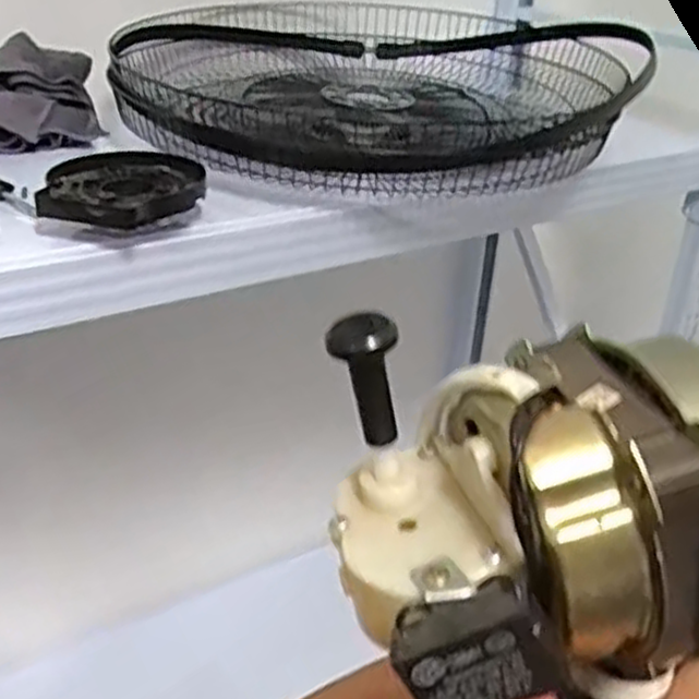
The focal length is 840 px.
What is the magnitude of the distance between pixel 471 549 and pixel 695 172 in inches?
34.85

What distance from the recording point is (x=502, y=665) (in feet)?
0.669

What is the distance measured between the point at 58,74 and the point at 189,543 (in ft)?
2.687

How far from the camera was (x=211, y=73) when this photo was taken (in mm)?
984

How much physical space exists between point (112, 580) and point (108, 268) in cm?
89.0

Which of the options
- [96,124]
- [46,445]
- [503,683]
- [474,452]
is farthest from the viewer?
[46,445]

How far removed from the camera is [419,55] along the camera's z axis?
3.519ft

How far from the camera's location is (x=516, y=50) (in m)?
1.049

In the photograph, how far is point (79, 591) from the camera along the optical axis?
132.5cm

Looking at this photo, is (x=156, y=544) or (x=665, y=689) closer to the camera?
(x=665, y=689)

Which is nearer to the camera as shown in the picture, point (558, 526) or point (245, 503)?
point (558, 526)

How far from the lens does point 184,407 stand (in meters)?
1.277

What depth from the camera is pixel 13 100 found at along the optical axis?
0.772m

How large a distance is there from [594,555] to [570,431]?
1.39 inches

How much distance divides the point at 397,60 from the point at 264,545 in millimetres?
825

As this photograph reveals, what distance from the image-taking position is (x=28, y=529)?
124.3 cm

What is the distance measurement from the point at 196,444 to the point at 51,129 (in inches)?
25.50

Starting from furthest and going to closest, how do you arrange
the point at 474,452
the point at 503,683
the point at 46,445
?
the point at 46,445 > the point at 474,452 > the point at 503,683

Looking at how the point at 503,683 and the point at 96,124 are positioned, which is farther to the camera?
the point at 96,124

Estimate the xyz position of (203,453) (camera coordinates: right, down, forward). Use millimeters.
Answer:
(-233, 165, 1342)

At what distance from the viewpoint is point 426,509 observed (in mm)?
242

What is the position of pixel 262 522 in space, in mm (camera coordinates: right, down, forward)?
(-149, 296, 1441)

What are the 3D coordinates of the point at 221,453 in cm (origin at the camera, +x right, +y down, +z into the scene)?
(-20.6, 16.7, 135.8)
